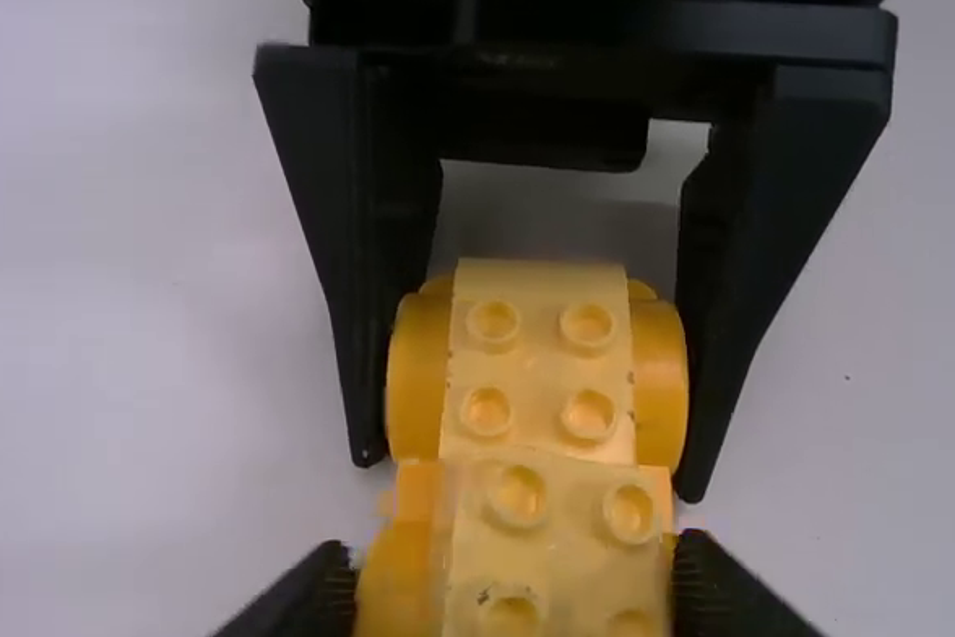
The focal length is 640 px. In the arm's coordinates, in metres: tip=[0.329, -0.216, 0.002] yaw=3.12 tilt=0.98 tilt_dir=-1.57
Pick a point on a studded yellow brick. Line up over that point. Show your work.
Studded yellow brick: at (538, 597)
Spot straight below the gripper: (514, 571)
Error right in the image ≈ 0.004 m
Error up in the image ≈ -0.005 m
Image right, in the arm's axes = (cos(yaw), sin(yaw)) = (cos(3.12), sin(3.12)) = (-1.000, 0.022)
Image up, in the arm's axes = (-sin(yaw), cos(yaw)) = (-0.022, -1.000)
Move = error right × image right + error up × image up = 0.004 × (-1.000, 0.022) + (-0.005) × (-0.022, -1.000) = (-0.004, 0.005) m
Goal = tip + move = (0.329, -0.216) + (-0.004, 0.005) = (0.325, -0.211) m
Length of the move = √((-0.004)² + 0.005²) = 0.006 m
Lined up before moving (within 0.02 m)? 0.006 < 0.02, so yes
